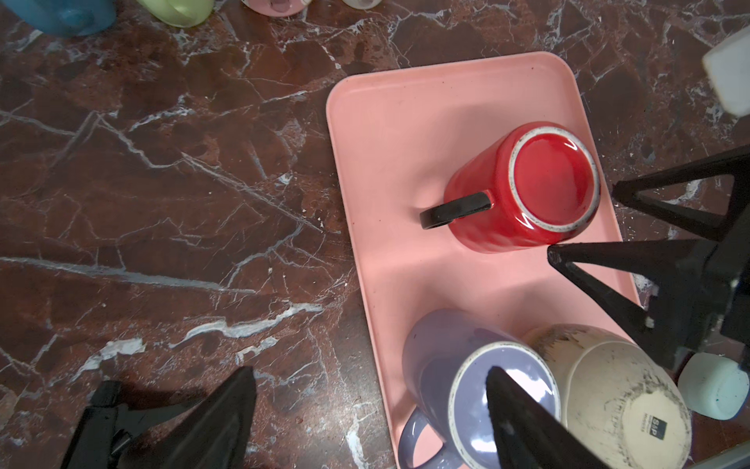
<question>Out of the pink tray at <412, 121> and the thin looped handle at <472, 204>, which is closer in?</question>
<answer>The thin looped handle.</answer>
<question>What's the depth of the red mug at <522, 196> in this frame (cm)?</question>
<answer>17.9 centimetres.</answer>
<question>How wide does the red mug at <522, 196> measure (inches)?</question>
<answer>3.1 inches.</answer>
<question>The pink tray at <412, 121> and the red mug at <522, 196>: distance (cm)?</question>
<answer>13.4 centimetres.</answer>
